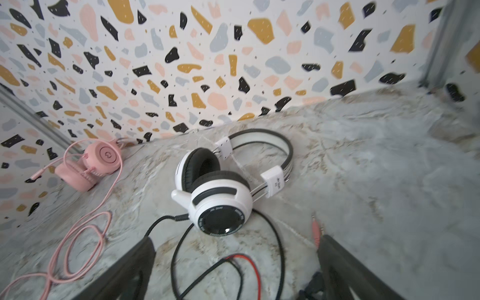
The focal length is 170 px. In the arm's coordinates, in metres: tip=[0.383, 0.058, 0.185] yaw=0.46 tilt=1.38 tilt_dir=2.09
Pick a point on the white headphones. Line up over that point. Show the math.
White headphones: pixel (214, 193)
Spot straight below the gripper: below the picture
Gap right in the picture ~ -0.054 m
Gap up in the picture ~ 0.101 m
Picture right, in the arm's axes = (cos(yaw), sin(yaw)) = (cos(0.46), sin(0.46)) = (0.896, 0.444)
Picture up, in the arm's axes = (-sin(yaw), cos(yaw)) = (-0.444, 0.896)
Move = gap right * picture right + gap up * picture up = -0.054 * (0.896, 0.444) + 0.101 * (-0.444, 0.896) = (-0.093, 0.067) m
New position = tip + move = (0.383, 0.058) + (-0.093, 0.067) = (0.290, 0.125) m
Length of the move = sqrt((-0.093)**2 + 0.067**2) = 0.115 m
Lined up before moving (within 0.02 m)? 0.115 >= 0.02, so no
